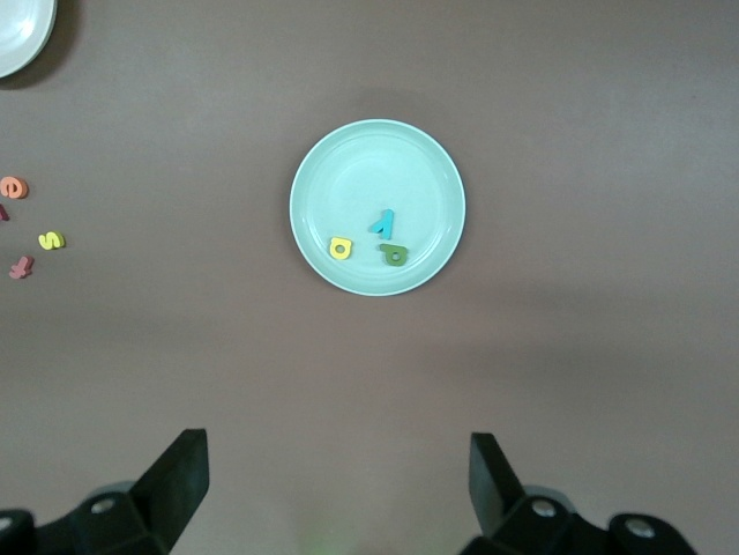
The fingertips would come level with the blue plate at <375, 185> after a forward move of 14.7 in.
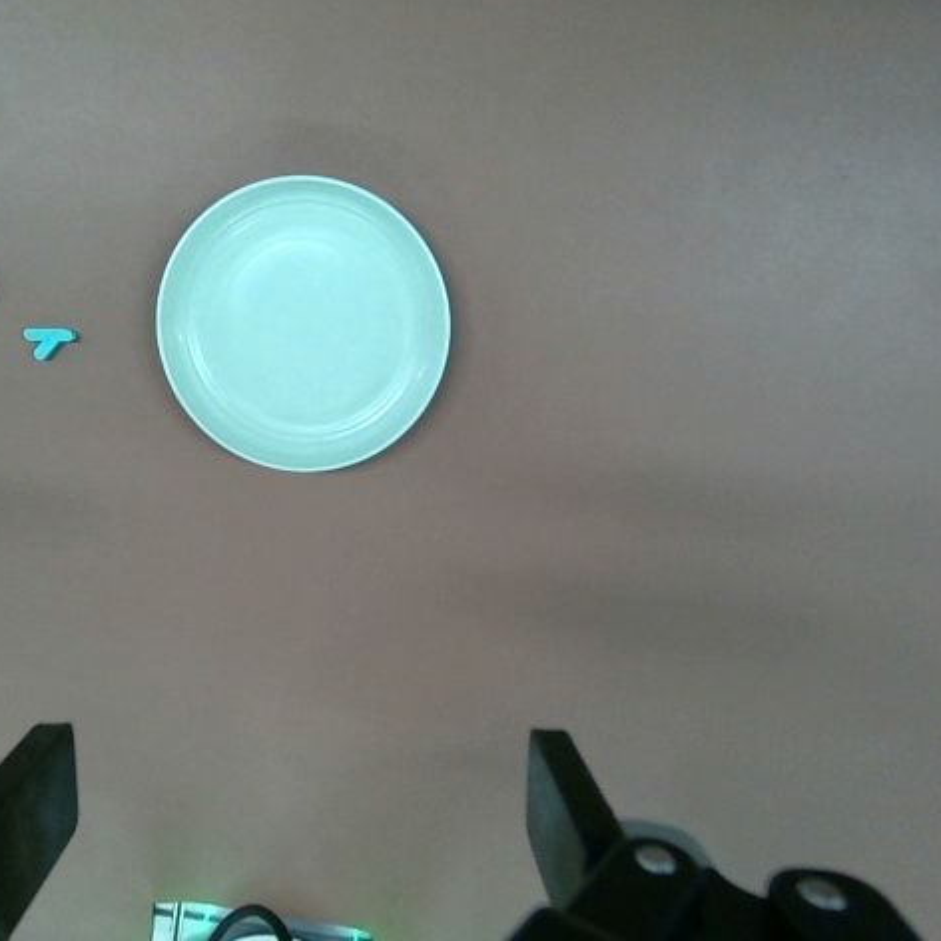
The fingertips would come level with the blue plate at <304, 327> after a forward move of 15.5 in.
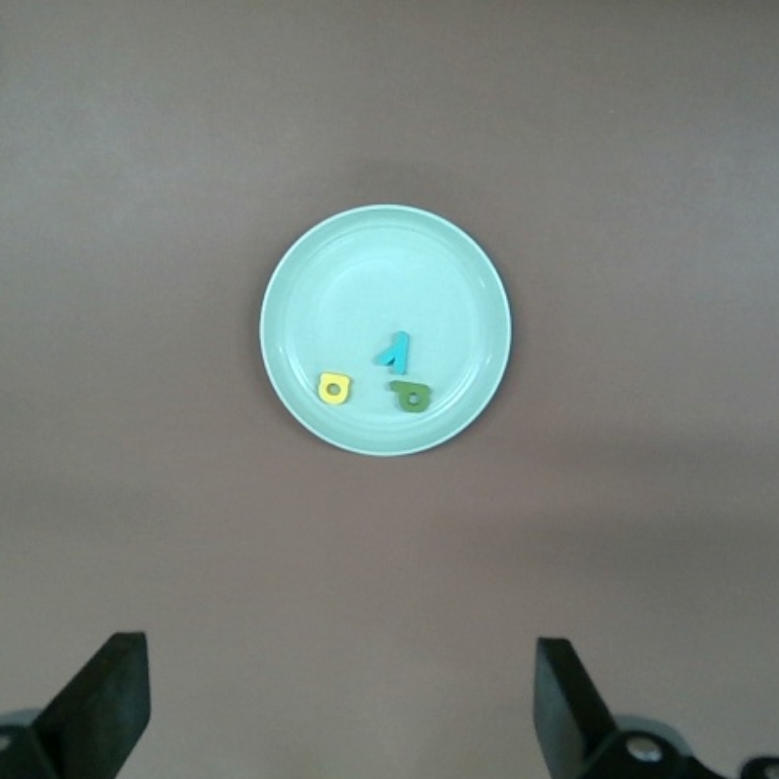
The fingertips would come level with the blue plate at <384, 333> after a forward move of 15.4 in.
